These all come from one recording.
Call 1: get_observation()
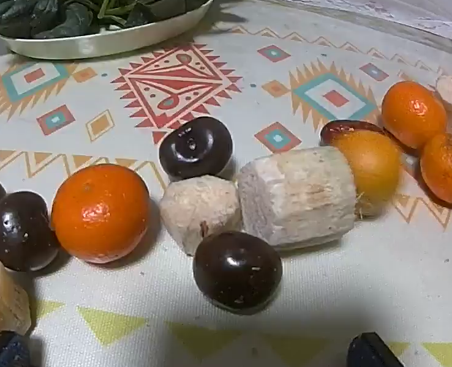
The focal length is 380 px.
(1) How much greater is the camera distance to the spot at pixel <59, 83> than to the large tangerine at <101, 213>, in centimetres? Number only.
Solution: 9.4
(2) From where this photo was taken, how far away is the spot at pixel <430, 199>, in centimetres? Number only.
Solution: 16.4
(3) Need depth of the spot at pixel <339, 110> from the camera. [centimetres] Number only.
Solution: 20.3
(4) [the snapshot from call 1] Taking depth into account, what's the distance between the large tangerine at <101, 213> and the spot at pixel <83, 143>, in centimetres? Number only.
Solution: 7.3
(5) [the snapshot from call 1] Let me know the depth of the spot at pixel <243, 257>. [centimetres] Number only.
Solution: 10.7
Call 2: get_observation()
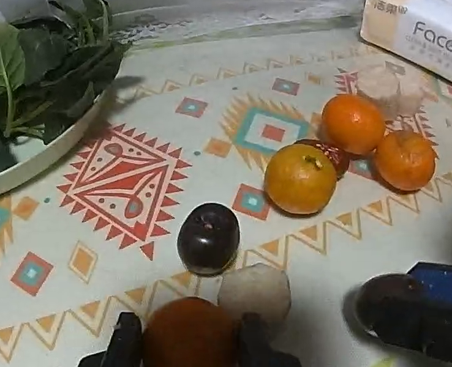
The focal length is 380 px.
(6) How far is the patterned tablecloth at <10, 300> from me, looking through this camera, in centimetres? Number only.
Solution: 14.6
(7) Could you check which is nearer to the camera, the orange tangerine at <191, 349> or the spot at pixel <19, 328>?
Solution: orange tangerine at <191, 349>
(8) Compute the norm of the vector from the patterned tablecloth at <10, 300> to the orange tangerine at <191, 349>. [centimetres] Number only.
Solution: 9.7
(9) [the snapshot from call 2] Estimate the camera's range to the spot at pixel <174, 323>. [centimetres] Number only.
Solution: 11.3
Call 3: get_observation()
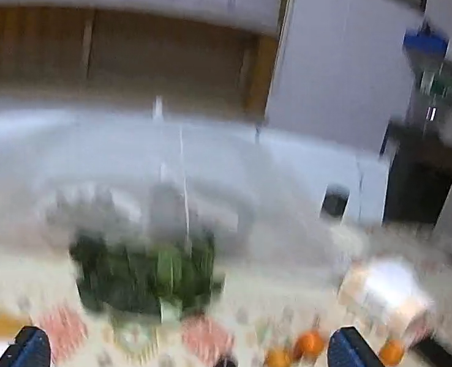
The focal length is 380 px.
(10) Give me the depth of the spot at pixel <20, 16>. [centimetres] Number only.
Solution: 134.7
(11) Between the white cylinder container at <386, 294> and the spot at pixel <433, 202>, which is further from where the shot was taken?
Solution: spot at pixel <433, 202>
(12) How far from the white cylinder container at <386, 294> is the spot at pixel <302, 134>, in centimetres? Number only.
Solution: 123.7
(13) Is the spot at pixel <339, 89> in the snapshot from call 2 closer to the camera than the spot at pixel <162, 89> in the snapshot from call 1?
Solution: nope
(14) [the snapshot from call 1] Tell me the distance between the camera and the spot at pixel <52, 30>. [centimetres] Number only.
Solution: 20.7
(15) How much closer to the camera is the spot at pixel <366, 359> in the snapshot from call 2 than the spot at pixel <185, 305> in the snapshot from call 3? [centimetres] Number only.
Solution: 32.9
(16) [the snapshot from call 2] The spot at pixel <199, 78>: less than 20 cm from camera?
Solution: nope
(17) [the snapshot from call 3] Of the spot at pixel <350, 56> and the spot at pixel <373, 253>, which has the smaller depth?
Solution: spot at pixel <373, 253>
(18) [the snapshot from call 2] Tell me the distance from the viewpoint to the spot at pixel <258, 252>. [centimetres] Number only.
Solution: 16.8
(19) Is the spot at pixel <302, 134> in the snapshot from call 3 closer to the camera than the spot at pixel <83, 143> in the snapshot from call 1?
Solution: nope
